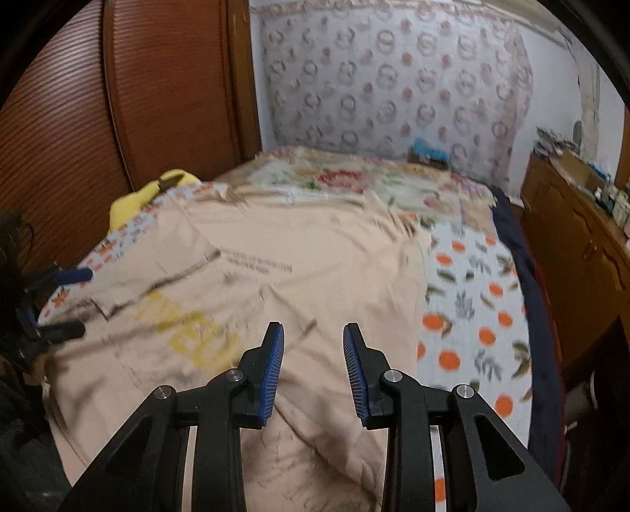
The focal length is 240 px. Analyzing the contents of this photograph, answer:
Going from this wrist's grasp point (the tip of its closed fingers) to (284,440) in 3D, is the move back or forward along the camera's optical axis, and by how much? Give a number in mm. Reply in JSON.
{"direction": "forward", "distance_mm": 47}

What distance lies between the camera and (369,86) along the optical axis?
4.897 ft

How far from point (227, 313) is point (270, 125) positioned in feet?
7.475

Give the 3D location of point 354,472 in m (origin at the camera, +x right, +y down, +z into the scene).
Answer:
(0.034, 0.172, 0.150)

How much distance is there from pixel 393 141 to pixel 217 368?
202.5 cm

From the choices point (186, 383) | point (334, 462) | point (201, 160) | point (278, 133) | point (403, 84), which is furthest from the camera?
point (278, 133)

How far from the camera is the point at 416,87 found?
1359mm

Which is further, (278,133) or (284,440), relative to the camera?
(278,133)

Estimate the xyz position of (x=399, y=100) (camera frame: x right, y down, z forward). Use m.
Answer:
(0.655, -1.287, 1.486)

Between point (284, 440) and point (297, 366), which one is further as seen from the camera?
point (297, 366)

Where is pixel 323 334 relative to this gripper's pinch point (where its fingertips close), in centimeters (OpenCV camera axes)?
(0.8, 3.6, 12.6)

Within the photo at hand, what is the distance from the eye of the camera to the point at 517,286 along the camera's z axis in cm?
28.0

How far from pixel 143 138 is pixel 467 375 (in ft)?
3.822

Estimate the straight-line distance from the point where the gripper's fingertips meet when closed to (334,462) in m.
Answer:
0.131

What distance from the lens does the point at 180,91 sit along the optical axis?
75.4cm

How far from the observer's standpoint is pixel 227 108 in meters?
1.059

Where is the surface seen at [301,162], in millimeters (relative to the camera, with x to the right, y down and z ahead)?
(-77, -591, 1290)

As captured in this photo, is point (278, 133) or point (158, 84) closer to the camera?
point (158, 84)

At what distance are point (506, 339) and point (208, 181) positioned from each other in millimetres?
1321

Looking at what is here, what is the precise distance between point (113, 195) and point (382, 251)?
96.1cm

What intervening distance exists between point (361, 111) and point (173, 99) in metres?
1.453

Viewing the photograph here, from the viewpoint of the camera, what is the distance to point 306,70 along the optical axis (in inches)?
61.08

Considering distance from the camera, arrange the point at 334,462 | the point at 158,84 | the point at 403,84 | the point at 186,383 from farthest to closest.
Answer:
the point at 403,84, the point at 158,84, the point at 186,383, the point at 334,462

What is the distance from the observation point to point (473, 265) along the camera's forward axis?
12.28 inches

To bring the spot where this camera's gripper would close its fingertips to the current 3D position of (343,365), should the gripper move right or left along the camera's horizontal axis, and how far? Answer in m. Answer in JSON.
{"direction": "right", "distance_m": 0.027}

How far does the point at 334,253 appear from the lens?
0.346 meters

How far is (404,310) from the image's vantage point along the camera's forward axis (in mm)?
269
